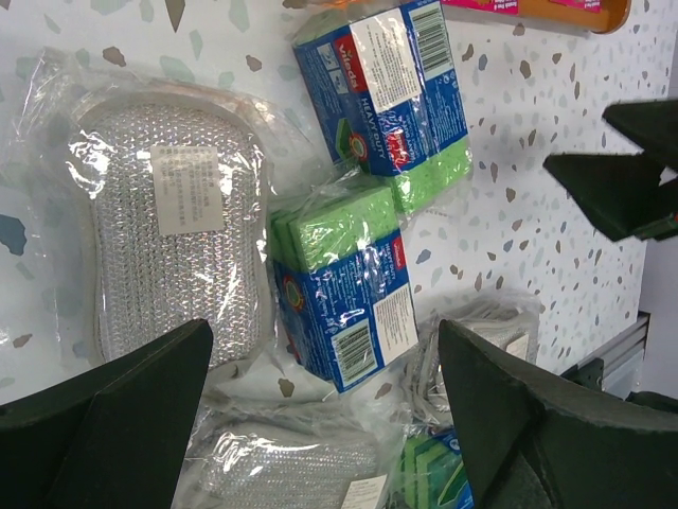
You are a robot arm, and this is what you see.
Q1. What depth does the camera see the spot at pixel <137, 376> at? Roughly is fine. Write numbers in words.
A1. Four inches

Q2. What depth would a depth sensor at the camera report for the spot at pixel <493, 200>? Roughly is fine. Write numbers in words.
A2. Seventeen inches

Q3. What distance separates the spot at pixel <89, 454> from the spot at pixel <493, 200>? Roughly is fine. Write numbers in words.
A3. Sixteen inches

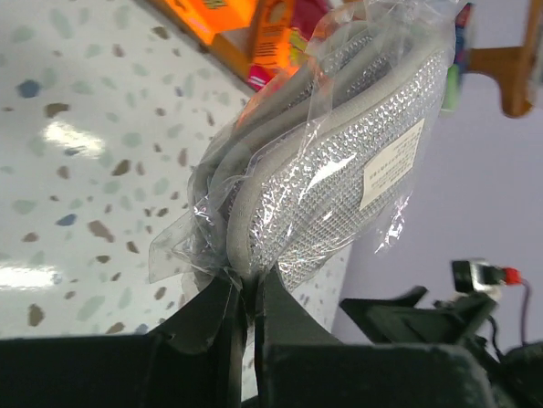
Q4. What depth does the camera see the spot at pixel <26, 242> at? Roughly is fine. Write numbers in words.
A4. Eleven inches

Q5. What depth would a depth sensor at the camera report for the spot at pixel <370, 123>? Roughly is fine. Write numbers in words.
A5. Five inches

Q6. What distance separates the spot at pixel <17, 204> from the spot at pixel <370, 123>? Roughly is fine. Write numbers in words.
A6. Ten inches

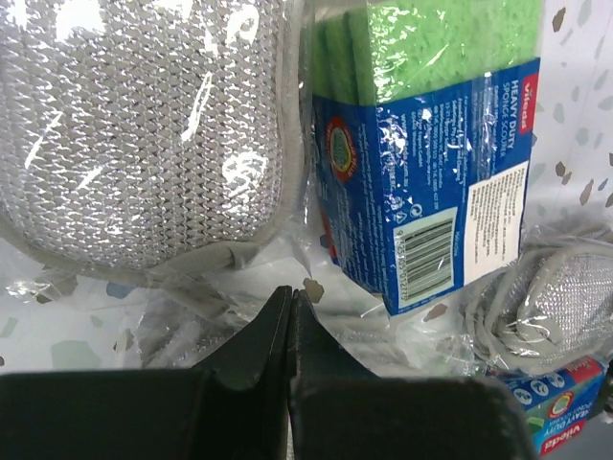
Q7. What depth does the camera see the spot at pixel <69, 242> at? Roughly is fine. Write numbers in words.
A7. Four inches

Q8. What depth would a depth sensor at the camera report for the spot at pixel <435, 199>? Roughly is fine. Write numbers in words.
A8. Five inches

Q9. What distance separates the spot at pixel <69, 242> from the spot at pixel <330, 204>? Roughly is fine. Write numbers in words.
A9. Four inches

